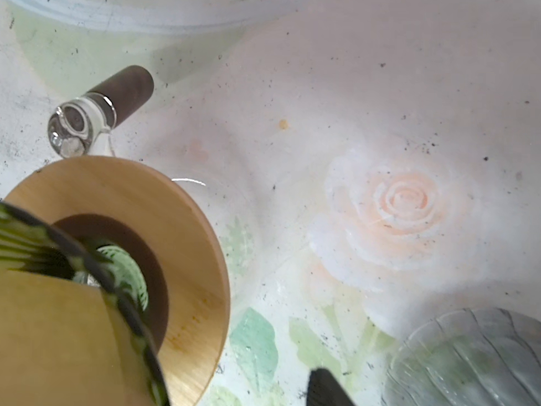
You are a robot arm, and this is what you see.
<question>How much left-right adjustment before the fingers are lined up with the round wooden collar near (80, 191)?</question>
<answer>Left by 49 mm.</answer>
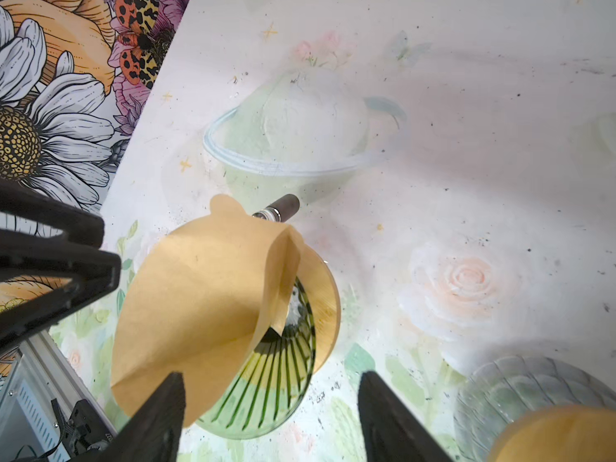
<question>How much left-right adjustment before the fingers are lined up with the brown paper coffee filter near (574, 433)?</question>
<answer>Right by 148 mm.</answer>
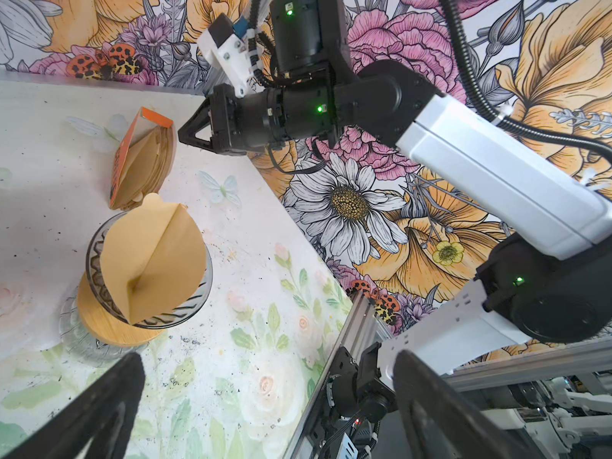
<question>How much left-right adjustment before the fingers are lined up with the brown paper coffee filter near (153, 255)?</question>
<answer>Left by 121 mm.</answer>
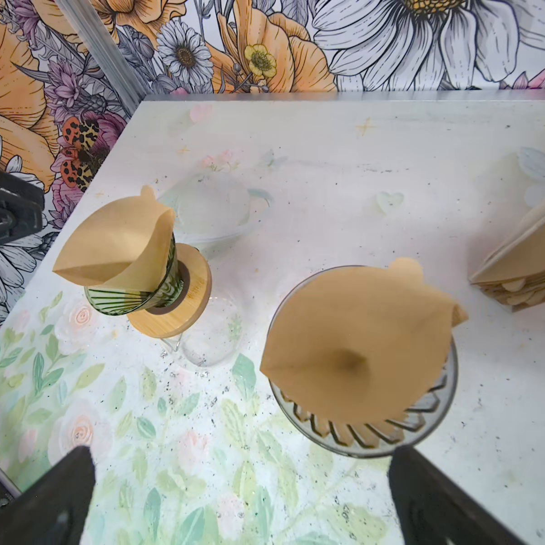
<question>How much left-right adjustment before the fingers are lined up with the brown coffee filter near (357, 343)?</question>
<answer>Right by 89 mm.</answer>
